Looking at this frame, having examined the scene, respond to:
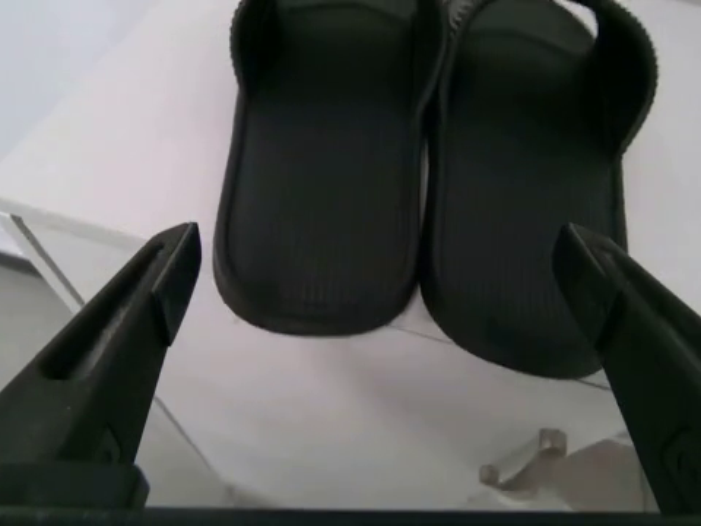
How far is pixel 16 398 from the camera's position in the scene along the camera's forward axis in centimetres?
7.0

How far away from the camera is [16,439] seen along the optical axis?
63 millimetres

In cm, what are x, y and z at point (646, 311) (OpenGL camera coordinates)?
(5.6, -0.9, -9.1)

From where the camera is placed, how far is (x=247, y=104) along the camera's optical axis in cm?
20.6

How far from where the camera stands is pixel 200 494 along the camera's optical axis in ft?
2.392

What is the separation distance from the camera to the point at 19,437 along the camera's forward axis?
0.064 m

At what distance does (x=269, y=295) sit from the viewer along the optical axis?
170 millimetres

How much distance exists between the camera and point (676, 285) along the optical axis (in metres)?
0.216

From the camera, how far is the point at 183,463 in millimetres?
762

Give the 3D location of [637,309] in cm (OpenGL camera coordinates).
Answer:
(5.6, -0.9, -9.2)

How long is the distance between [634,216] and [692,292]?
4.6cm
